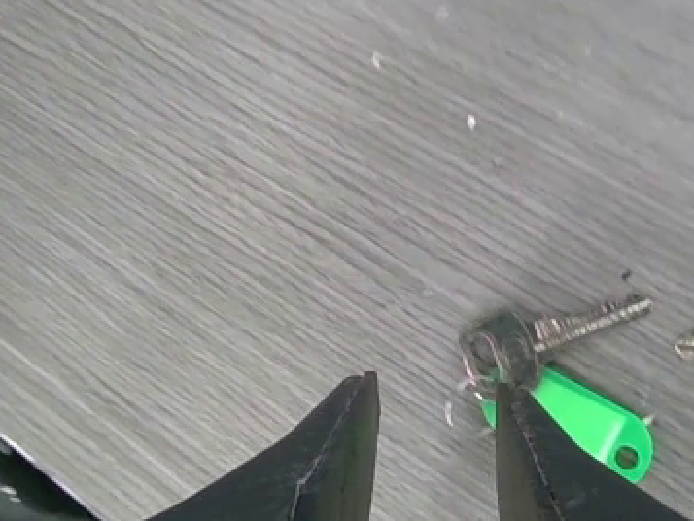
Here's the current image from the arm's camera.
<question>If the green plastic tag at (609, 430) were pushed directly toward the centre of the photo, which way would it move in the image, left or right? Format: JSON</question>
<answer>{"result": "left"}</answer>
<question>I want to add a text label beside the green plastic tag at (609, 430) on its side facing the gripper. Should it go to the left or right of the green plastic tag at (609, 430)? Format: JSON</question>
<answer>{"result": "left"}</answer>
